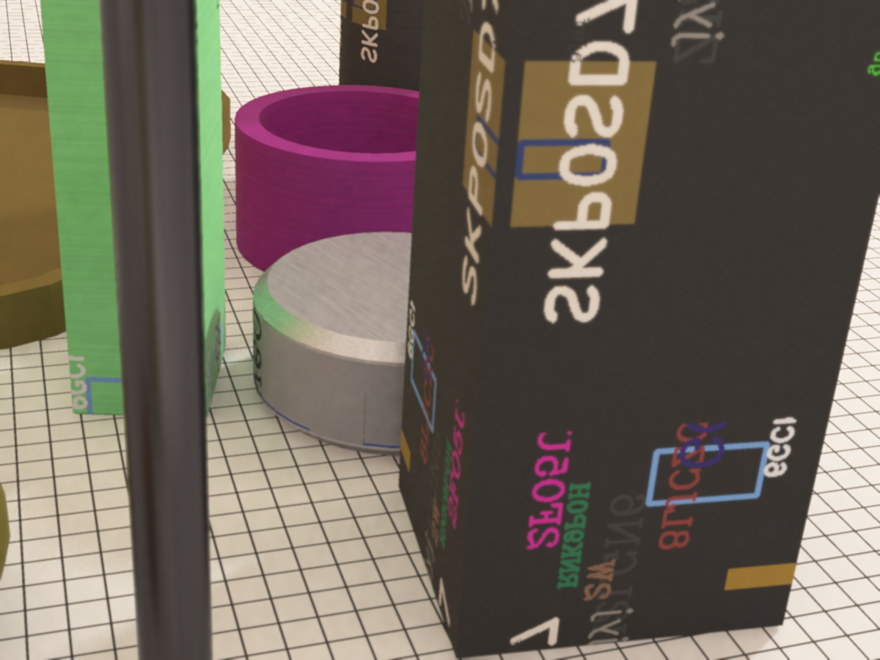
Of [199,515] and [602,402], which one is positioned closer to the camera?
[199,515]

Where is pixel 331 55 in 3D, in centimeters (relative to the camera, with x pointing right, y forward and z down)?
(-6.3, 73.4, -15.9)

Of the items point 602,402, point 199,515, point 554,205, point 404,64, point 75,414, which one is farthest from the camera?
point 404,64

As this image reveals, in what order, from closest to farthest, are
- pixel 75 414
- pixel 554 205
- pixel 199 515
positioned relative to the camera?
pixel 199 515 → pixel 554 205 → pixel 75 414

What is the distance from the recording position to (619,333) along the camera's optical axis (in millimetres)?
246

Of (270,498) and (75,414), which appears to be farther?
(75,414)

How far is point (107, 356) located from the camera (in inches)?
13.77

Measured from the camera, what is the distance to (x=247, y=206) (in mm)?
451

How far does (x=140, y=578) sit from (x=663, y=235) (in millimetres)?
113

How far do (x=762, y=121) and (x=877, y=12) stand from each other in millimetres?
27

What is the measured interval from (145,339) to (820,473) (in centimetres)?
23.6

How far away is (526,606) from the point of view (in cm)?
27.2

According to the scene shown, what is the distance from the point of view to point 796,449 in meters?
0.269

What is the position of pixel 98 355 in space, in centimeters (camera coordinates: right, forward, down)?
(-9.4, 34.9, 0.7)

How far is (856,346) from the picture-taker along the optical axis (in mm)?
428

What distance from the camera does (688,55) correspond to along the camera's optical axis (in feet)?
0.733

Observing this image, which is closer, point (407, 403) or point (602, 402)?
point (602, 402)

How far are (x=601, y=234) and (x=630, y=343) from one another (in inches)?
0.98

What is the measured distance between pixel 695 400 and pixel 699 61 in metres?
0.070

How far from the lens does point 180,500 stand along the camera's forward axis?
185 mm

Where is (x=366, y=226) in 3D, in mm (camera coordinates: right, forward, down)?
(-25, 432, -35)

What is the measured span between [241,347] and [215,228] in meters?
0.051

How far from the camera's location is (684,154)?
0.232m
